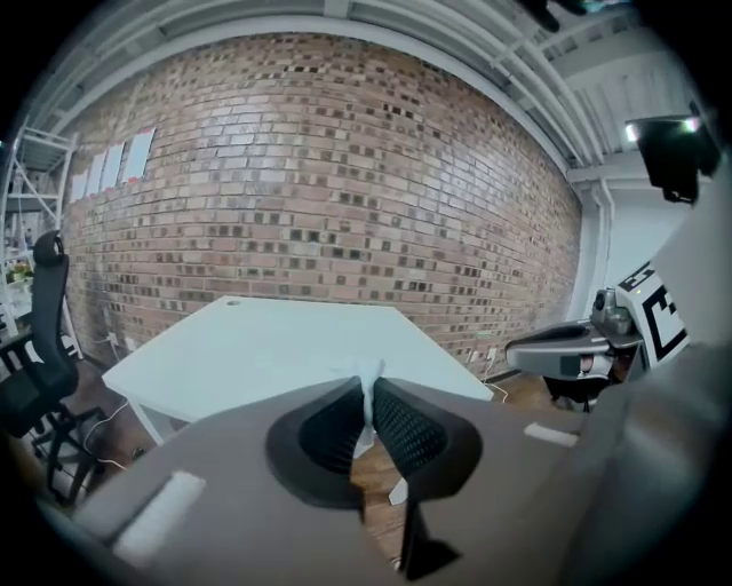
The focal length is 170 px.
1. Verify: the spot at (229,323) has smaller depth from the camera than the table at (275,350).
nope
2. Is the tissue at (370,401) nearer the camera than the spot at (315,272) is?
yep
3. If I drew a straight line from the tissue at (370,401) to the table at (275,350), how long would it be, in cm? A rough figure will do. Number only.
34
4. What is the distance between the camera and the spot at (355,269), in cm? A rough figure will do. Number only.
78
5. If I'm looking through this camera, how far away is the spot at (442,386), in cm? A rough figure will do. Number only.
31
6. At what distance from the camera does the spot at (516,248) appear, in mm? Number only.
1014
